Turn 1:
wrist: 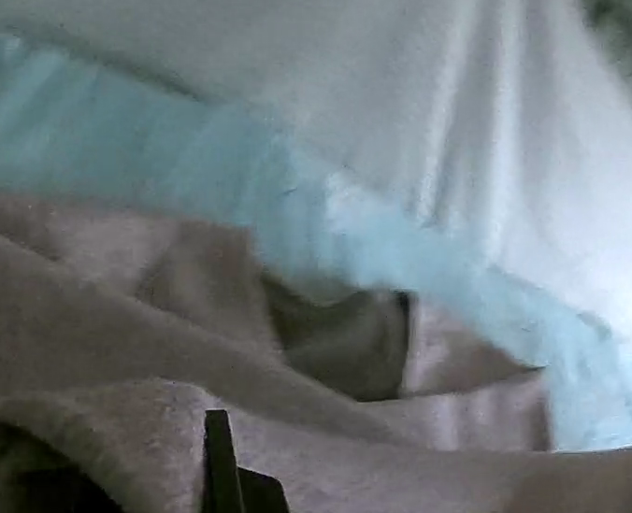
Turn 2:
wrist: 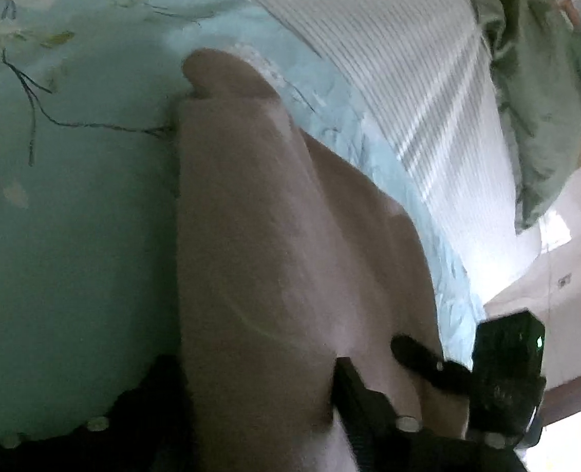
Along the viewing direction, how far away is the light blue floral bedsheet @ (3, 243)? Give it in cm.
approx. 7.1 centimeters
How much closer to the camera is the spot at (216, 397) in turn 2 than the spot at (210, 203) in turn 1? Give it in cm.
26.5 centimeters
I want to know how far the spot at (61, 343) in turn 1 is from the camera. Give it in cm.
approx. 21.5 centimeters
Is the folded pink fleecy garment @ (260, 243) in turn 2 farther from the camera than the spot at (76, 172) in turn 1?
nope
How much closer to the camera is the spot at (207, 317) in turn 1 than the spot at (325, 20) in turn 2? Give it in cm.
13.1 centimeters
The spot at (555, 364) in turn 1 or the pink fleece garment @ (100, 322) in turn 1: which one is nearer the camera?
the pink fleece garment @ (100, 322) in turn 1
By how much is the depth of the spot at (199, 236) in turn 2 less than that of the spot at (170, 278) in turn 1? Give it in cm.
16.3 centimeters
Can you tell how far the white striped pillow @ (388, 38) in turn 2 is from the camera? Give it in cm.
approx. 41.9 centimeters
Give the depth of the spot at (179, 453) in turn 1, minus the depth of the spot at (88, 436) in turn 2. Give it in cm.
3.6 centimeters
